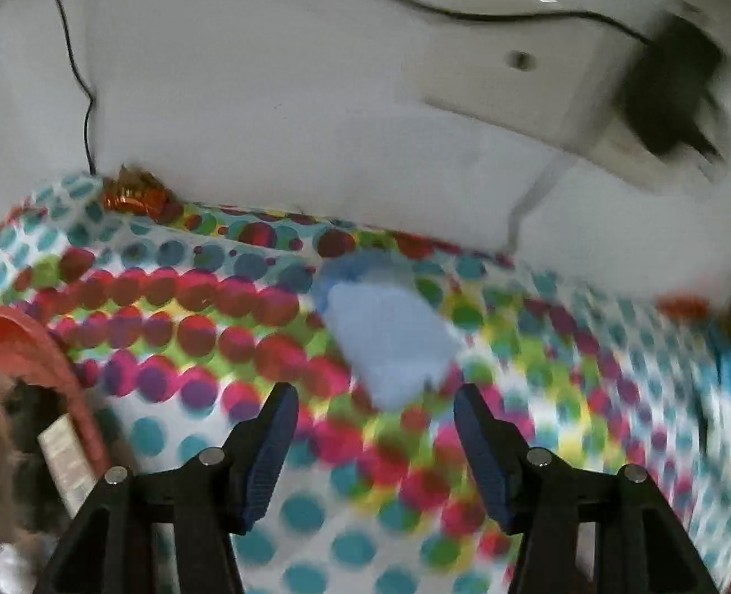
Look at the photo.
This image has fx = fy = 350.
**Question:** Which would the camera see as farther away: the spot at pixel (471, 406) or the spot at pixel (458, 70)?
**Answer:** spot at pixel (458, 70)

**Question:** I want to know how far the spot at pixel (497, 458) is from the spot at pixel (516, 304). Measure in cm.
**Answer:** 19.4

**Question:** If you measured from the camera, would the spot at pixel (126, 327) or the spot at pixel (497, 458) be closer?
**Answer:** spot at pixel (497, 458)

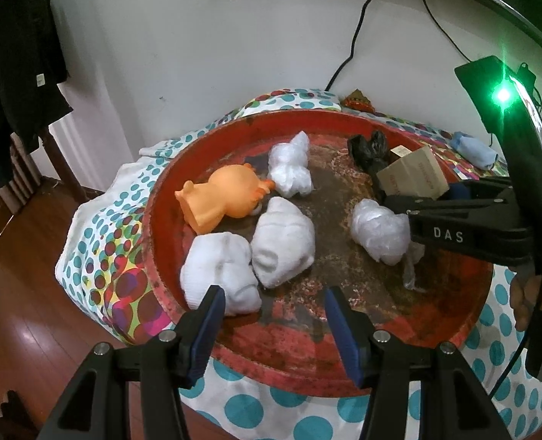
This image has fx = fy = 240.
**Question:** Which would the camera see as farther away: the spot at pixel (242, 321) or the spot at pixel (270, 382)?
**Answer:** spot at pixel (242, 321)

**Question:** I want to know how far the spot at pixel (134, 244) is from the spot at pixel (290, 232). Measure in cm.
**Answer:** 29.2

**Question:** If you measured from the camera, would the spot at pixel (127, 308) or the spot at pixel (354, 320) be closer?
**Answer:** spot at pixel (354, 320)

